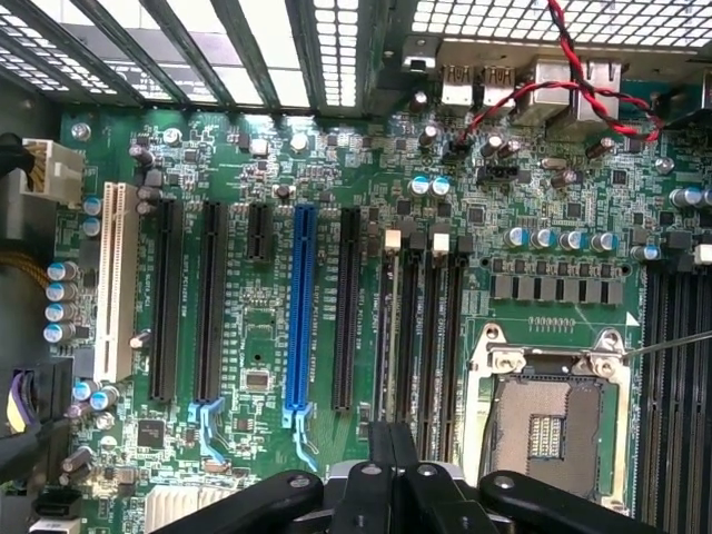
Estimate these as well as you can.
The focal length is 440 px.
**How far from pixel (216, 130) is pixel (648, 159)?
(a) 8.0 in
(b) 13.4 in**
(a)

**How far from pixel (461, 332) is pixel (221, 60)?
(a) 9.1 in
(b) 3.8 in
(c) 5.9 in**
(c)

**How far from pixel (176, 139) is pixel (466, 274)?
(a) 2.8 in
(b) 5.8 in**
(b)

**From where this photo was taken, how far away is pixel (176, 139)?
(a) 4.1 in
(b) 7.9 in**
(b)

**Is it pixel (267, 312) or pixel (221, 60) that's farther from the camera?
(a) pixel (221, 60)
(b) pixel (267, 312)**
(b)

